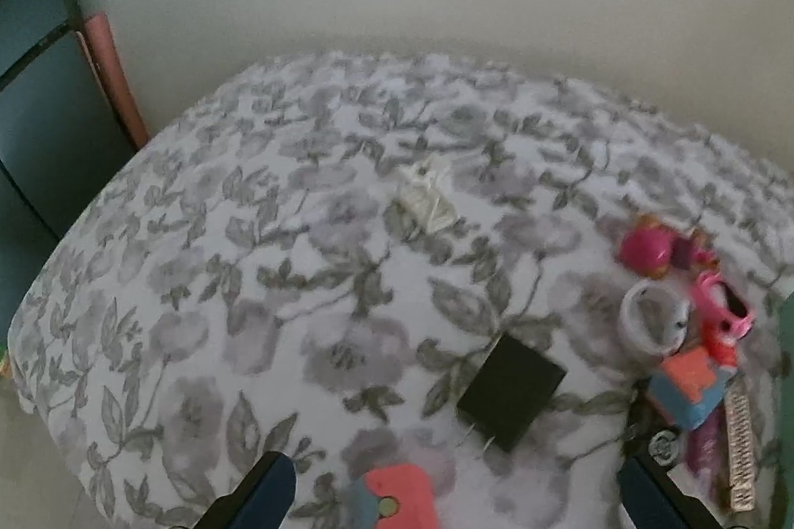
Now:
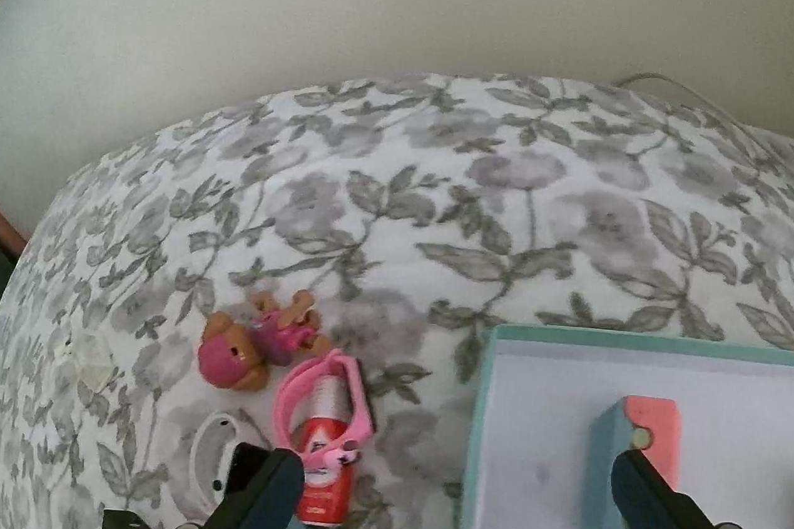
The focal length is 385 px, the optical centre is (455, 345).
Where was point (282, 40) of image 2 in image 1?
[587, 39]
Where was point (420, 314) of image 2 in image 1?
[743, 274]
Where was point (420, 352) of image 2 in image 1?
[747, 294]
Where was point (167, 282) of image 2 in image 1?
[532, 174]
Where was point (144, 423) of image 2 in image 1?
[523, 274]
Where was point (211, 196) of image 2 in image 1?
[546, 129]
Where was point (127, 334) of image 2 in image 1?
[475, 197]
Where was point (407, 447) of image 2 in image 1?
[750, 343]
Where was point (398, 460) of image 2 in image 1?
[747, 349]
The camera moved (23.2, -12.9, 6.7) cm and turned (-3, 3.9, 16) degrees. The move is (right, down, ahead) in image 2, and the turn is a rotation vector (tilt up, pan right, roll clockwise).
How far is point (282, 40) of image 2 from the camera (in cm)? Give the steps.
Same point in image 1: (587, 39)
Lens distortion: too large to triangulate
Depth by eye ≈ 30.7 cm
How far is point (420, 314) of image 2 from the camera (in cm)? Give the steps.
Same point in image 1: (743, 274)
Lens distortion: too large to triangulate
Depth by eye ≈ 21.6 cm
